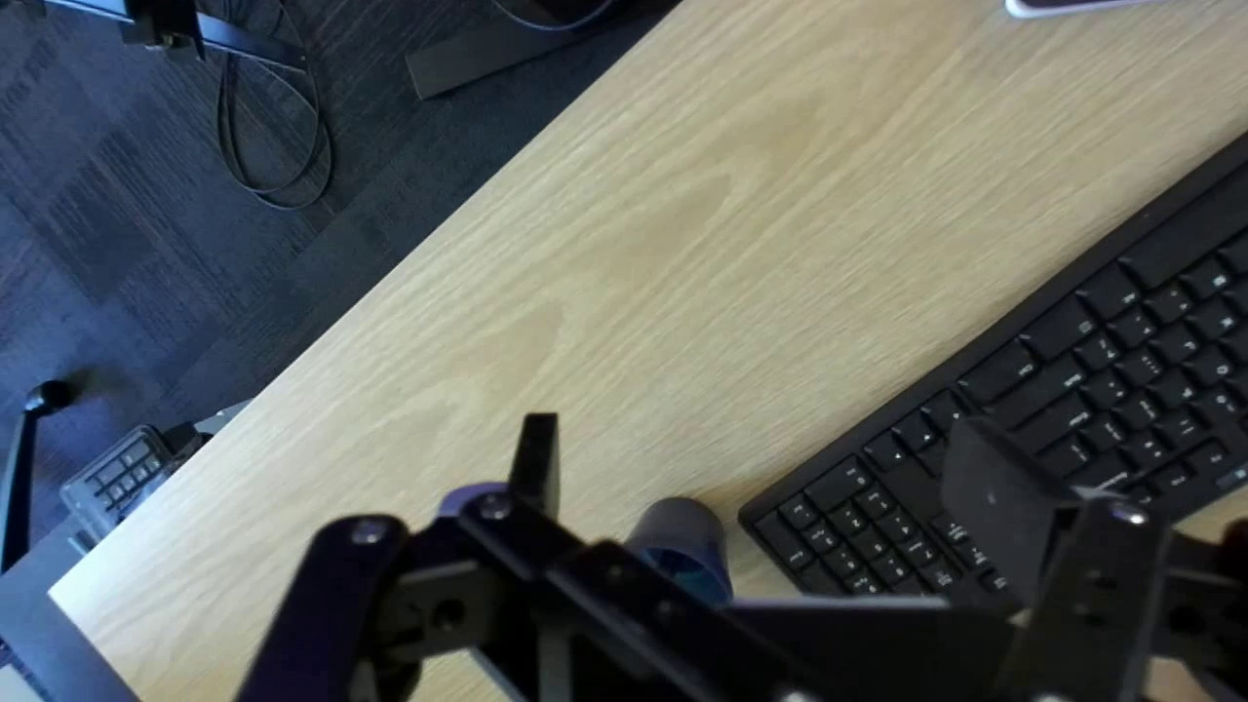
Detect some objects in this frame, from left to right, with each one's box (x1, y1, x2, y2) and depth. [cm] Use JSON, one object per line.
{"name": "black cable", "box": [215, 0, 333, 211], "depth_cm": 119.0}
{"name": "purple object", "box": [626, 497, 732, 605], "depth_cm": 38.4}
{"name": "black keyboard", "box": [739, 135, 1248, 611], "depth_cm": 36.6}

